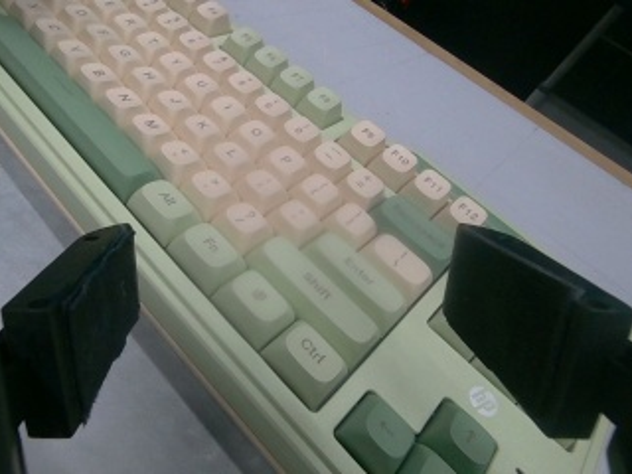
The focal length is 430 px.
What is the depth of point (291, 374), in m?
0.127
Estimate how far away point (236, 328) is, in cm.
13.5
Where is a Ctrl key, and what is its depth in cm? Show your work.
Pixel: (307, 362)
Opposite edges: (278, 335), (332, 390)
Span in the image = √((332 - 278)² + (390 - 335)²) = 77 px
True span ≈ 2.2 cm
Depth = focal length × true span / span in the image = 430 × 2.2 / 77 = 12.3 cm
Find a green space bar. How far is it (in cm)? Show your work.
Pixel: (85, 125)
Opposite edges: (50, 115), (79, 89)
Span in the image = √((79 - 50)² + (115 - 89)²) = 39 px
True span ≈ 1.6 cm
Depth = focal length × true span / span in the image = 430 × 1.6 / 39 = 17.6 cm
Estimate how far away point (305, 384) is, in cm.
12.5
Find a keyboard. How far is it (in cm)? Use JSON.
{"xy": [184, 137], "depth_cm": 17.8}
